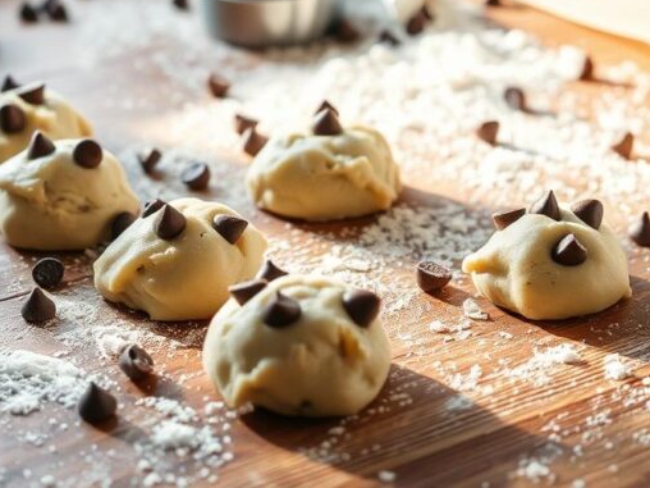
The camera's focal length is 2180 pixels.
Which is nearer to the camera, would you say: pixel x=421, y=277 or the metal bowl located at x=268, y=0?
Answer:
pixel x=421, y=277
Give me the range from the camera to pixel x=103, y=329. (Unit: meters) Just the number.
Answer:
0.618
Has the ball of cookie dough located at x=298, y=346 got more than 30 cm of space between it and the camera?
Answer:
yep
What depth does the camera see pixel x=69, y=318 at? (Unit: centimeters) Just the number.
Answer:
62.3
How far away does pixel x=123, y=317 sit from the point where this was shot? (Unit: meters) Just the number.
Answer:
0.625
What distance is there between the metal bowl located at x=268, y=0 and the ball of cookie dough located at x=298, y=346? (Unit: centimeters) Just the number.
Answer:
22.2
